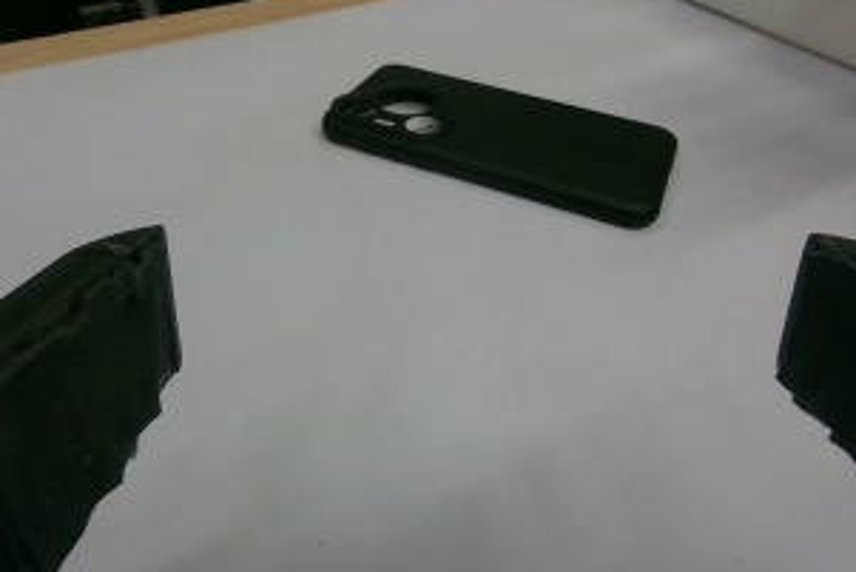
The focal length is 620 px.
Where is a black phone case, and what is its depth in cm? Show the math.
Position in the image: (555, 152)
Edges: (335, 100), (666, 183)
Size in pixels = √((666 − 335)² + (183 − 100)²) = 341 px
True size ≈ 16.3 cm
Depth = focal length × true size / size in pixels = 620 × 16.3 / 341 = 29.6 cm
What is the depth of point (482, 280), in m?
0.236
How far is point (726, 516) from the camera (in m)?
0.170
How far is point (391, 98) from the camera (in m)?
0.325
